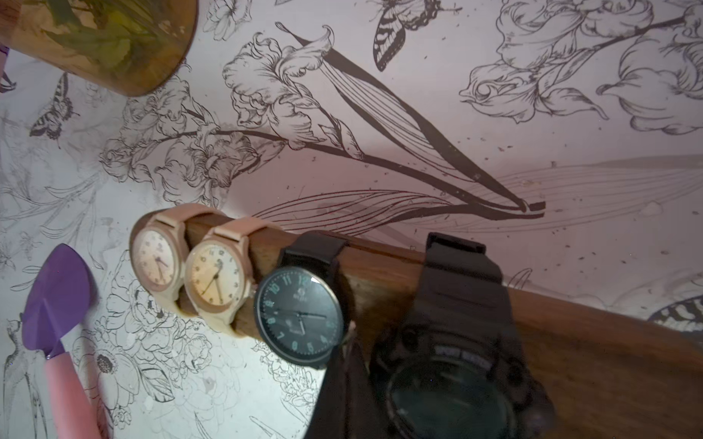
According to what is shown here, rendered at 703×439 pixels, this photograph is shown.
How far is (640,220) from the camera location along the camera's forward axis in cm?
15.1

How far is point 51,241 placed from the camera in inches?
11.25

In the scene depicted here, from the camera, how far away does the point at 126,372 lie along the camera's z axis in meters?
0.24

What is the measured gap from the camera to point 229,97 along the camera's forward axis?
231mm

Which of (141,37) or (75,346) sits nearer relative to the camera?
(141,37)

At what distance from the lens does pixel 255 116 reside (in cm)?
22.3

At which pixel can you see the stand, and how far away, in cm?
(578, 346), 8.3 cm

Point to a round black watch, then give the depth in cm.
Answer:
(298, 316), 10.5 cm

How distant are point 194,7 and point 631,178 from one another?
1.226ft

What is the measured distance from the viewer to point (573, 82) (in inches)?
6.42

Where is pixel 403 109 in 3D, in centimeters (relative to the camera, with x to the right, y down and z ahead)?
(3.8, -7.6, 18.9)

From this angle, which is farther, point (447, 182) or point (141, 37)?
point (141, 37)

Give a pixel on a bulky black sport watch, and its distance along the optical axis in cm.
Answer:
(452, 384), 7.8 cm

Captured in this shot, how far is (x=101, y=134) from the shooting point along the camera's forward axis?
0.27 m

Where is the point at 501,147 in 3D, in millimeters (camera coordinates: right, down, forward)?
(99, -45, 171)

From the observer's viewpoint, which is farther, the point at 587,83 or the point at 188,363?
the point at 188,363

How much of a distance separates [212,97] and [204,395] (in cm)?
24.9

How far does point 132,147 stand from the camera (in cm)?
26.0

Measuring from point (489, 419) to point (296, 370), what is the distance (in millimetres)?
157
